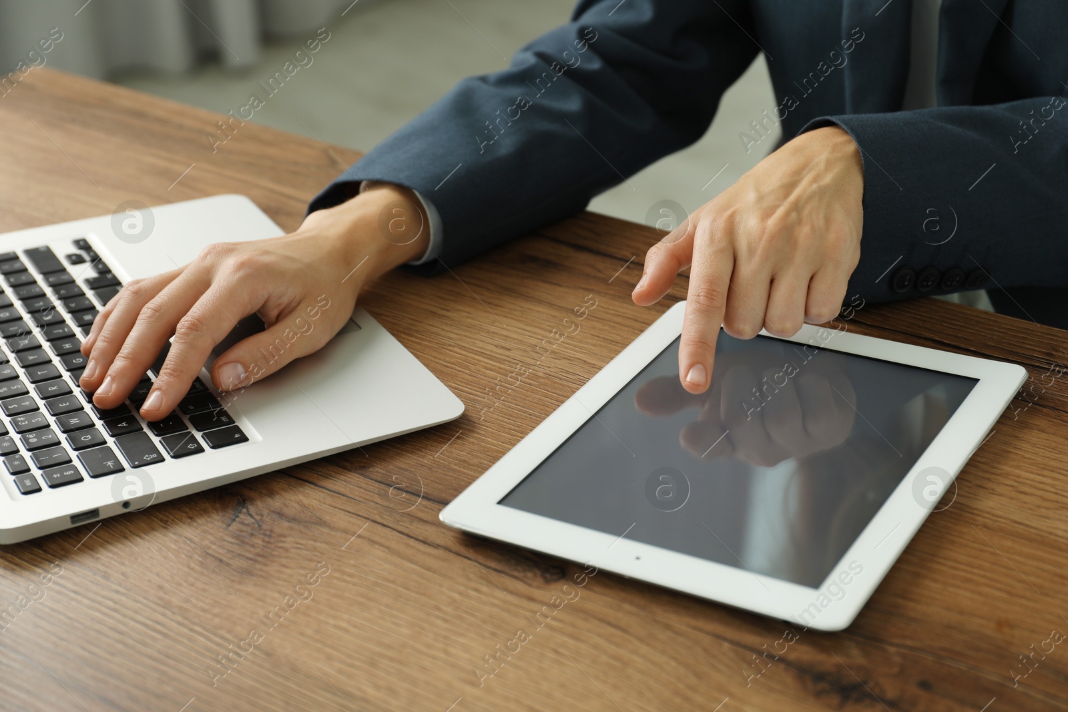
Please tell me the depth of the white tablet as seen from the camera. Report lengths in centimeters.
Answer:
63.5
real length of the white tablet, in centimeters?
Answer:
25.0
